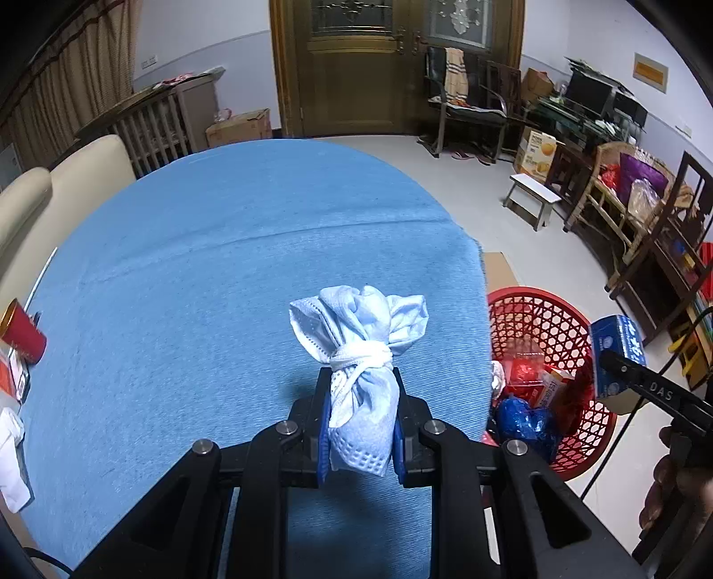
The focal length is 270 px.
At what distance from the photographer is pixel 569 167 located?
4.402ft

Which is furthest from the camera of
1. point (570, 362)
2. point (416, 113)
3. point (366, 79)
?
point (416, 113)

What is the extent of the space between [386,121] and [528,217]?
5.309 feet

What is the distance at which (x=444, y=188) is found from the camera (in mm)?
1562

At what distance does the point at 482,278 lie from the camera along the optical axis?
0.824 feet

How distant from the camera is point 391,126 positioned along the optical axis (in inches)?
85.78

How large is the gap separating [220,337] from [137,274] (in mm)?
185

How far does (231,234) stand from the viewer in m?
0.30

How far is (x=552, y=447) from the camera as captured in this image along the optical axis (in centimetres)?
22.3

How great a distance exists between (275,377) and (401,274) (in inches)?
5.71

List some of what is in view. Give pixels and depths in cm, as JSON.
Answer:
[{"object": "knotted mask", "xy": [361, 356], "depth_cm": 10.8}, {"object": "blue table", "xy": [223, 267], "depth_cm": 26.3}]

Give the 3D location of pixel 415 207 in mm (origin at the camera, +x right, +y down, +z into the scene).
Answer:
(75, -123, 324)

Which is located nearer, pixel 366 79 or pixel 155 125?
pixel 155 125

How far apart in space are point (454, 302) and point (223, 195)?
1.178ft

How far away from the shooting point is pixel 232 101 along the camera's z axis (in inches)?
68.50

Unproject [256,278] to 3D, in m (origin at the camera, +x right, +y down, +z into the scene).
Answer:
(-0.095, -0.026, 0.252)

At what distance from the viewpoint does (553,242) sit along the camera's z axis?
1256mm

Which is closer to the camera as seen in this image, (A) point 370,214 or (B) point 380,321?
(B) point 380,321
